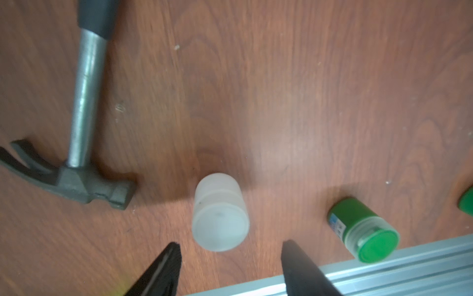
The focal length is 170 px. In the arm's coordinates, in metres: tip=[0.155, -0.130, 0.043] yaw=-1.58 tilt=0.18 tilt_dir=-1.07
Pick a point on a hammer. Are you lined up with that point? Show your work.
Hammer: pixel (84, 102)
Spot straight below the gripper: (233, 245)
Error right in the image: about -0.068 m
Error up in the image: about 0.073 m
Image right, in the arm's axes = (cos(yaw), sin(yaw)) = (cos(-1.58), sin(-1.58)) = (-0.009, -1.000)
Image up, in the arm's axes = (-sin(yaw), cos(yaw)) = (1.000, -0.009)
Move = error right * image right + error up * image up = -0.068 * (-0.009, -1.000) + 0.073 * (1.000, -0.009) = (0.074, 0.067) m
New position = tip + move = (0.155, -0.130) + (0.074, 0.067) = (0.229, -0.063) m
Distance to move = sqrt(0.074^2 + 0.067^2) = 0.100 m
Lined up (within 0.02 m)? 0.100 >= 0.02, so no
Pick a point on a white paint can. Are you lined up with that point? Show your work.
White paint can: pixel (220, 217)
Spot straight below the gripper: (233, 245)
Error right in the image: about -0.007 m
Error up in the image: about 0.018 m
Image right, in the arm's axes = (cos(yaw), sin(yaw)) = (cos(-1.58), sin(-1.58)) = (-0.009, -1.000)
Image up, in the arm's axes = (-sin(yaw), cos(yaw)) = (1.000, -0.009)
Move = error right * image right + error up * image up = -0.007 * (-0.009, -1.000) + 0.018 * (1.000, -0.009) = (0.018, 0.007) m
New position = tip + move = (0.155, -0.130) + (0.018, 0.007) = (0.173, -0.123) m
Distance to move = sqrt(0.018^2 + 0.007^2) = 0.019 m
Lined up (within 0.02 m)? 0.019 < 0.02, so yes
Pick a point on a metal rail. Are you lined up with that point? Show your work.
Metal rail: pixel (394, 271)
Spot straight below the gripper: (233, 245)
Error right in the image: about 0.194 m
Error up in the image: about -0.112 m
Image right, in the arm's axes = (cos(yaw), sin(yaw)) = (cos(-1.58), sin(-1.58)) = (-0.009, -1.000)
Image up, in the arm's axes = (-sin(yaw), cos(yaw)) = (1.000, -0.009)
Move = error right * image right + error up * image up = 0.194 * (-0.009, -1.000) + (-0.112) * (1.000, -0.009) = (-0.114, -0.193) m
New position = tip + move = (0.155, -0.130) + (-0.114, -0.193) = (0.041, -0.323) m
Distance to move = sqrt((-0.114)^2 + (-0.193)^2) = 0.224 m
Lined up (within 0.02 m)? 0.224 >= 0.02, so no
